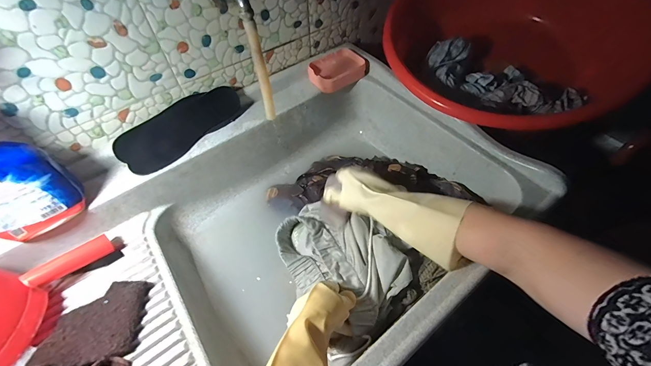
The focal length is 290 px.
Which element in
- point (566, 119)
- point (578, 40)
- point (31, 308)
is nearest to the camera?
point (31, 308)

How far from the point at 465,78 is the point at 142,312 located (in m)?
0.802

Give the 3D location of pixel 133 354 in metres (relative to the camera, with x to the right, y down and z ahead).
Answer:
(-0.261, 0.234, 0.394)

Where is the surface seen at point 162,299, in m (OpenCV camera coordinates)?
(-0.251, 0.181, 0.448)

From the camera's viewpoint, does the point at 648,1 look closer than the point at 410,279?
No

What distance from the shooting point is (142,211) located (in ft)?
1.796

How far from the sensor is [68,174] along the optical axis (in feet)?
1.503

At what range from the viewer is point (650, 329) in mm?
198

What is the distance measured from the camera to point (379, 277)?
0.496 metres

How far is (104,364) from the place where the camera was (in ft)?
1.226

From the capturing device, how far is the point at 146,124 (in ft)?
1.779

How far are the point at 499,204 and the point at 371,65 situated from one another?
0.405m

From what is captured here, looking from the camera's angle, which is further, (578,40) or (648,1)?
(578,40)

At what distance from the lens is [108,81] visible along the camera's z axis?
0.466 meters

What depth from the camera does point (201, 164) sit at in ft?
1.896

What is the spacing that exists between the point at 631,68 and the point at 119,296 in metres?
1.172

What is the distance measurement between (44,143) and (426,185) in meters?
0.677

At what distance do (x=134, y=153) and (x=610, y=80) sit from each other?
44.12 inches

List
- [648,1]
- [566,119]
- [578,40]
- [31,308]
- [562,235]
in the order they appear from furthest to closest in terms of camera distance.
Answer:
[578,40]
[648,1]
[566,119]
[31,308]
[562,235]

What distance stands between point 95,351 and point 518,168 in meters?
0.697

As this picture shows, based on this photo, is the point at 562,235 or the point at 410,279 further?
the point at 410,279

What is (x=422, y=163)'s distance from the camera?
66.7 centimetres

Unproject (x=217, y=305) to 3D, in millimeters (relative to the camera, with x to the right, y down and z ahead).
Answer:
(-201, 231, 544)
